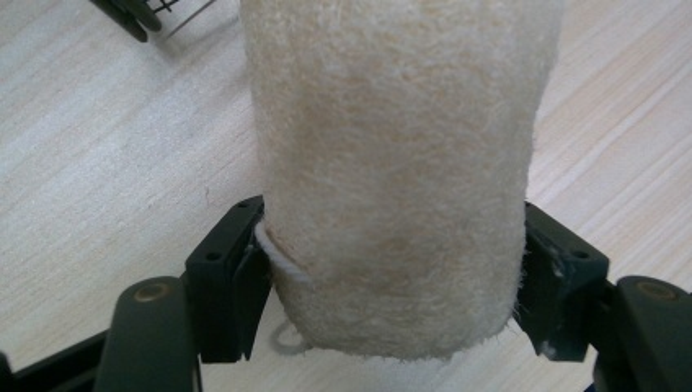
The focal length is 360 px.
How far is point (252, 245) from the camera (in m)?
0.077
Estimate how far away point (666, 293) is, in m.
0.063
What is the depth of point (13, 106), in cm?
9.4
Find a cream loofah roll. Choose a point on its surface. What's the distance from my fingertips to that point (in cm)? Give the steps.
Where the fingertips would meet: at (376, 219), depth: about 11.4 cm
Cream loofah roll: at (400, 82), depth: about 5.0 cm
Forward = object depth - fingertip depth = 5.0 - 11.4 = -6.4 cm
Right of the fingertips: about -0.2 cm
Down from the fingertips: about -2.3 cm
Distance = sqrt(forward^2 + right^2 + down^2) = sqrt((-6.4)^2 + (-0.2)^2 + (-2.3)^2) = 6.8 cm
